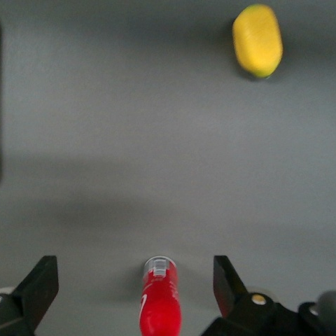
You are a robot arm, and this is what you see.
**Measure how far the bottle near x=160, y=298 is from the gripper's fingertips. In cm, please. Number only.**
21.1

